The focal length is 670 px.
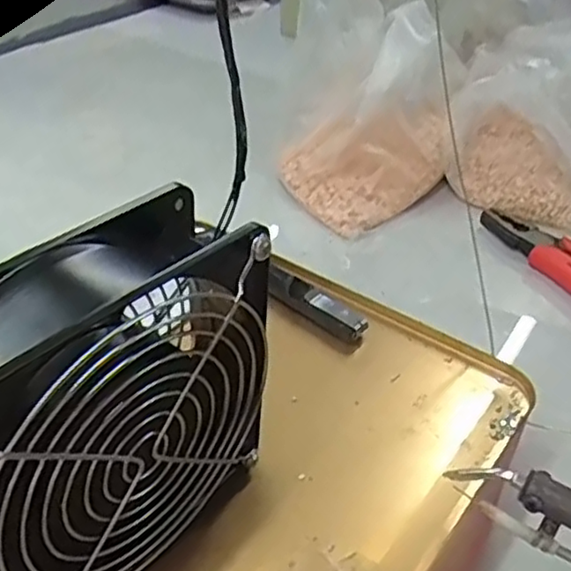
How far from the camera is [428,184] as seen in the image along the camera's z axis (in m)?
0.57

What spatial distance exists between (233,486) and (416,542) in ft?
0.25

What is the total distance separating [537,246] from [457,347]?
0.653 ft

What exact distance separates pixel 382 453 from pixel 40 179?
0.39 meters

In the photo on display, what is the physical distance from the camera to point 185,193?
0.23m

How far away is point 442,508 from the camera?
0.26 meters

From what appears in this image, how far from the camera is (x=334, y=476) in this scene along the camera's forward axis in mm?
279

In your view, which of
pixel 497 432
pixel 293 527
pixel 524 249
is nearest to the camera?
pixel 293 527

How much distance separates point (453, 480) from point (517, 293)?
0.30m

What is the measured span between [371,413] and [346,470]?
3.6cm

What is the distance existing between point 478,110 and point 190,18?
1.680ft

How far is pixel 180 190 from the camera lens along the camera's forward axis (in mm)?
229

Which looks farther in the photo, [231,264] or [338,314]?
[338,314]

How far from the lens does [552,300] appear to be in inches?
19.70

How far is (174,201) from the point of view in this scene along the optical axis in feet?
0.75

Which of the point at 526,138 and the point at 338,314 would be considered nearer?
the point at 338,314

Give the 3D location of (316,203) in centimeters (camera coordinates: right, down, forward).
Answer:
(2.6, -6.7, 55.2)

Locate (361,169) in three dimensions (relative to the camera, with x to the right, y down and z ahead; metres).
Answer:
(0.063, -0.096, 0.560)

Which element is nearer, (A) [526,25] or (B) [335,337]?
(B) [335,337]

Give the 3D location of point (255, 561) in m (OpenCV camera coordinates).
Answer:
(-0.011, 0.104, 0.250)

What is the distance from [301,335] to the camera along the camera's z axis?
1.135 ft

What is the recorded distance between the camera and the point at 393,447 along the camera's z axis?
0.29 meters

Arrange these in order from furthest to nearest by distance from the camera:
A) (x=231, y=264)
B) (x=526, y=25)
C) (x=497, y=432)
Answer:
(x=526, y=25)
(x=497, y=432)
(x=231, y=264)
